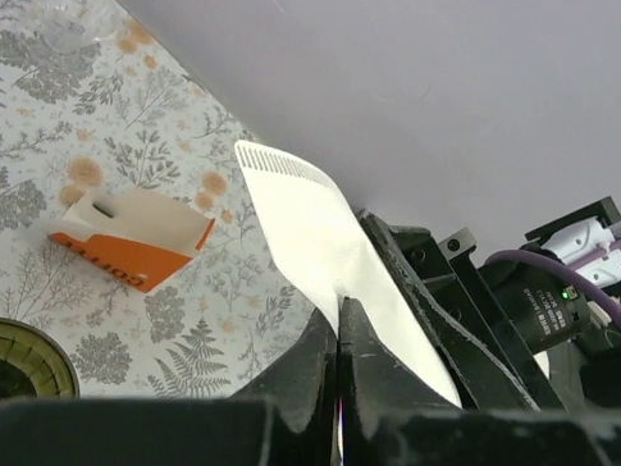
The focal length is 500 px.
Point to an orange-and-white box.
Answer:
(132, 243)

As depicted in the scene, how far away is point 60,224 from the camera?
1.926 ft

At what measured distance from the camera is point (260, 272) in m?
0.745

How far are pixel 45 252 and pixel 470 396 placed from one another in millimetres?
518

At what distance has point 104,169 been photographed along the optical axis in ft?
2.140

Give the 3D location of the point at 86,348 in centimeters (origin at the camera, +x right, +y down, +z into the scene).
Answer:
(-23.9, 12.4, 54.9)

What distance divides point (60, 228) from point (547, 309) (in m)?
0.521

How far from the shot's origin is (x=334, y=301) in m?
0.134

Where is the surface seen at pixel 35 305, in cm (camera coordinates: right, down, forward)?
(-28.4, 7.5, 53.5)

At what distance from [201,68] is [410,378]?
0.838 metres

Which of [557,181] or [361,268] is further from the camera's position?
[557,181]

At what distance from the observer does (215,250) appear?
2.328ft

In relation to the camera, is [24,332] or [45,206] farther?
[45,206]

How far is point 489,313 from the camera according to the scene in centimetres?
22.6

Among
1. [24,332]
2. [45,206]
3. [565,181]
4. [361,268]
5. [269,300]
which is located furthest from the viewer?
[565,181]

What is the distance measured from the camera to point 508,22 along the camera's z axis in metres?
0.669

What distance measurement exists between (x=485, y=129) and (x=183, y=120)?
1.536 feet

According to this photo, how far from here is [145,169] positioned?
692 mm

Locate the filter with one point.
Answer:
(305, 220)
